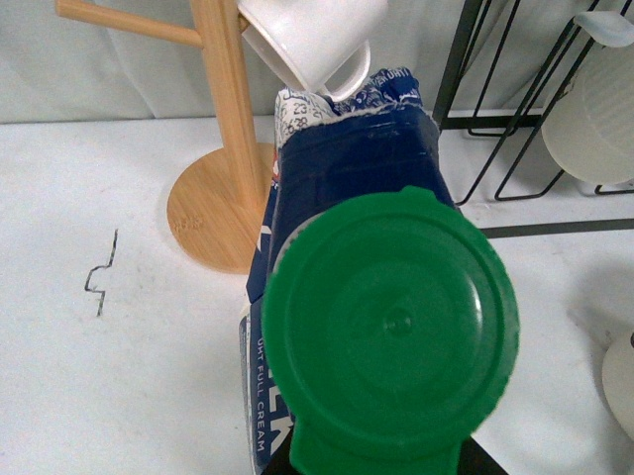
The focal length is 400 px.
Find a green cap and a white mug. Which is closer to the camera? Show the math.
Green cap: at (390, 322), depth ≈ 5.7 cm
White mug: at (309, 40), depth ≈ 19.6 cm
Depths: 5.7 < 19.6
Closer to the camera: green cap
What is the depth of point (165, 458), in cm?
21.2
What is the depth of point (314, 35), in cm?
19.7
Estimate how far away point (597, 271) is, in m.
0.287
